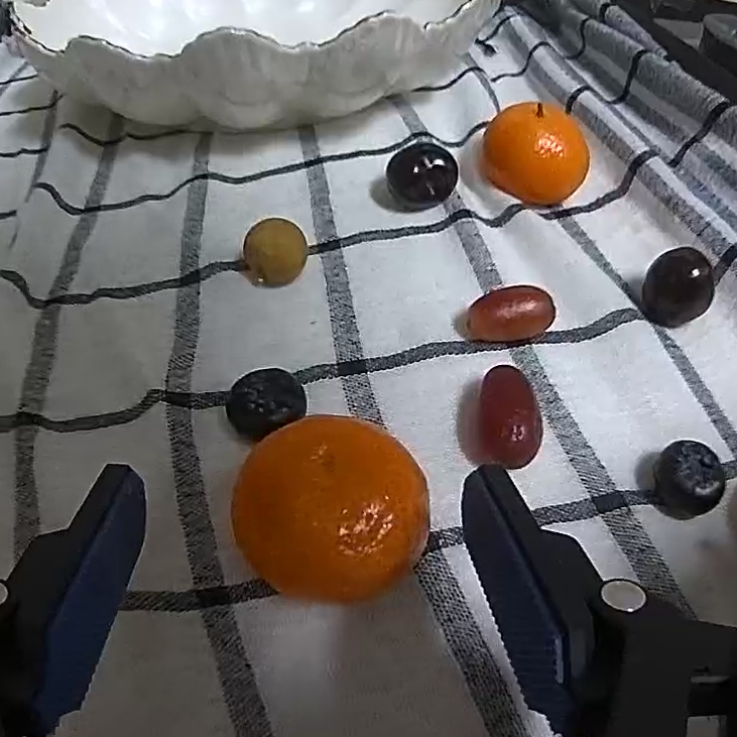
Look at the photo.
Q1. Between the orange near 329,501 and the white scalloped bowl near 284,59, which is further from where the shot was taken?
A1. The white scalloped bowl

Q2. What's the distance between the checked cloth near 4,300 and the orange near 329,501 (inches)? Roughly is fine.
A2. 6 in

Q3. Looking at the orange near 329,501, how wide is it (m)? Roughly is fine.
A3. 0.04 m

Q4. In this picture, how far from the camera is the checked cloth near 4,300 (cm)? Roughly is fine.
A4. 20 cm

